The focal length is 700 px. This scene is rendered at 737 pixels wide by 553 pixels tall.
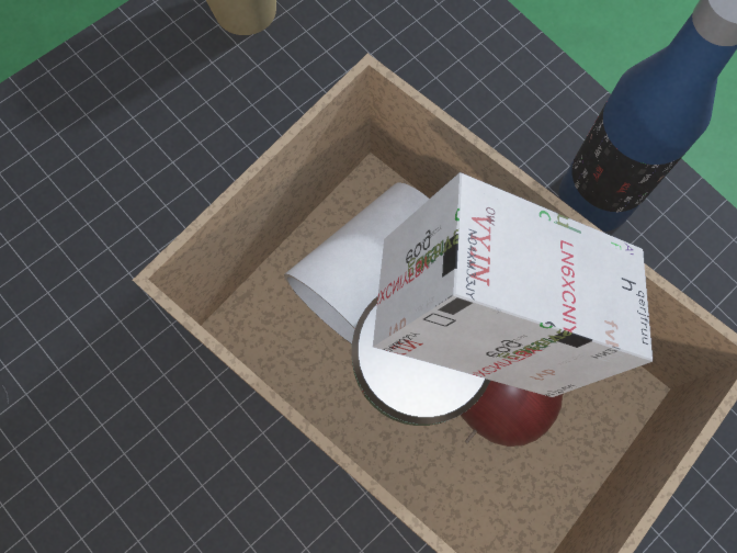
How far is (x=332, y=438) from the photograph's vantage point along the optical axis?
0.490 m

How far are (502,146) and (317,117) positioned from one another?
0.186 meters

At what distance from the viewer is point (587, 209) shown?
51.0 centimetres

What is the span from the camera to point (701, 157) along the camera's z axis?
1464mm

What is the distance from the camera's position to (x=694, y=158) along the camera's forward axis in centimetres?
146.3

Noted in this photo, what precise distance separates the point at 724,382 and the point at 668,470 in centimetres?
6.5

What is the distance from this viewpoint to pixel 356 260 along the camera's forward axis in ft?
1.477

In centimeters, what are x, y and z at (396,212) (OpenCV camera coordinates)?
(1.9, -4.2, 46.6)

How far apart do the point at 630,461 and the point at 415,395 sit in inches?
6.56

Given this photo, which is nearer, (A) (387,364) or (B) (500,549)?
(A) (387,364)

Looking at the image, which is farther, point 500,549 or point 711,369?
point 500,549

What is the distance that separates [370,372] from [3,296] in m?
0.295

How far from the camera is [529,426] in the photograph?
1.413 ft

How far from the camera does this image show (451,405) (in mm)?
399

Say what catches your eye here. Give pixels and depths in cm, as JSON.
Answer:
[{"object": "box", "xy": [511, 292], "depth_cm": 32.1}, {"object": "bottle", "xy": [656, 114], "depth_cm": 39.3}]

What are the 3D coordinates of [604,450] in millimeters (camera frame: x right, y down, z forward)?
(166, 122, 484)

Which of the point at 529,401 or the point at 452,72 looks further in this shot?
the point at 452,72

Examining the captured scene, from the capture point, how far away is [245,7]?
0.556 metres
